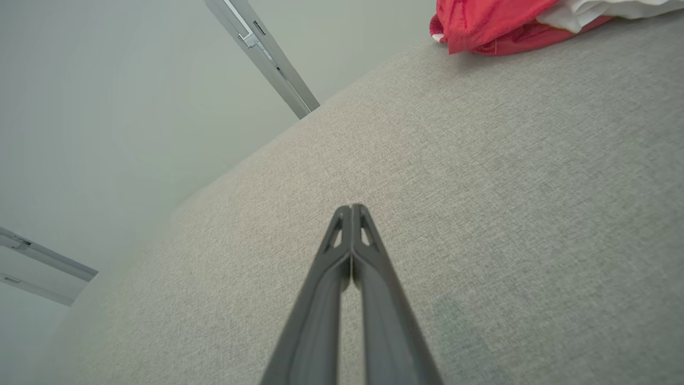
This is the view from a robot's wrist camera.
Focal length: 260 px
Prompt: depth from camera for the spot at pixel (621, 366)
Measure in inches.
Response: ~4 in

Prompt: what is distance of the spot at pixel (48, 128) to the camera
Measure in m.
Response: ~0.64 m

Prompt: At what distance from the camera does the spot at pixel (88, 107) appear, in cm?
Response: ~64 cm

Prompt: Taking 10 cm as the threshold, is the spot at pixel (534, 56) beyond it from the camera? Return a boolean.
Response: true

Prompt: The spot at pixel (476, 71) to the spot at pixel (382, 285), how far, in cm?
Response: ~26 cm

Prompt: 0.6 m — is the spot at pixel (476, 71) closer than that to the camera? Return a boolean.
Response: true

